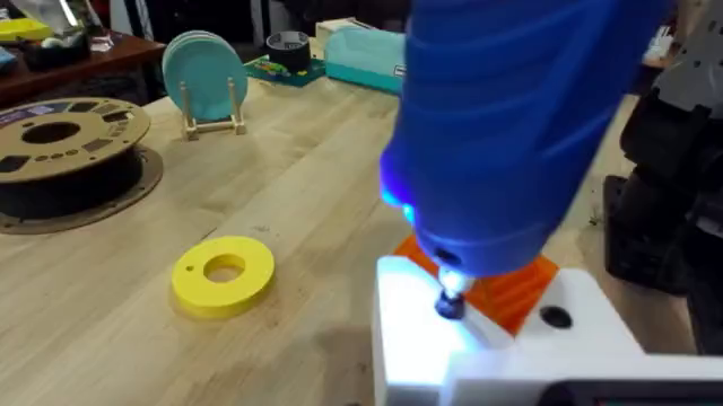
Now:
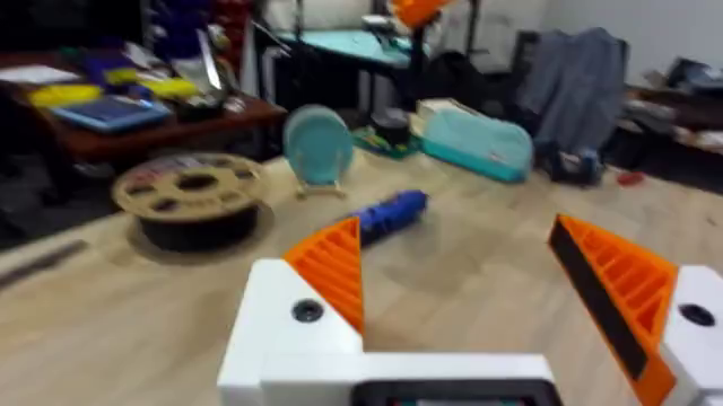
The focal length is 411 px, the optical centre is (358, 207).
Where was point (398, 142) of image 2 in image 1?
[298, 68]
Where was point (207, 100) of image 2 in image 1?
[64, 42]
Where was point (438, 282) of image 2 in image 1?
[355, 208]
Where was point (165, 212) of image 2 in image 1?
[12, 172]
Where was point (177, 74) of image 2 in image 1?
[22, 14]
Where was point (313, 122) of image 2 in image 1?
[193, 48]
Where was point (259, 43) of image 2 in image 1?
out of view
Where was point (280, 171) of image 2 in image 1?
[164, 111]
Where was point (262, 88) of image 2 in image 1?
[138, 25]
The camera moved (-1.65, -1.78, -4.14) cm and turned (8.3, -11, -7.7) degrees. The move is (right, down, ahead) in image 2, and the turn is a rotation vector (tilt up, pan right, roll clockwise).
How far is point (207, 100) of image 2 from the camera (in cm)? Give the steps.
Match in image 1: (64, 42)
Lens distortion: small
Corrected for the turn = (64, 42) rotated by (-8.3, 11, 7.7) degrees = (197, 93)
Disparity in x = 197 − 207 = -10 px
Pixels from centre = 197 − 358 = -161 px
Depth = (focal length × move right − pixels from centre × move ahead) ÷ disparity = (411 × (-1.65) − (-161) × (-4.14)) ÷ (-10) = (-678.15 − 666.54) ÷ (-10) = -1344.69 ÷ (-10) = 134.5 cm
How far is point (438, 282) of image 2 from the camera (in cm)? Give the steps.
Match in image 1: (355, 208)
Lens distortion: small
Corrected for the turn = (355, 208) rotated by (-8.3, 11, 7.7) degrees = (431, 274)
Disparity in y = 274 − 282 = -8 px, too small to triangulate
Depth by eye ≈ 51.5 cm
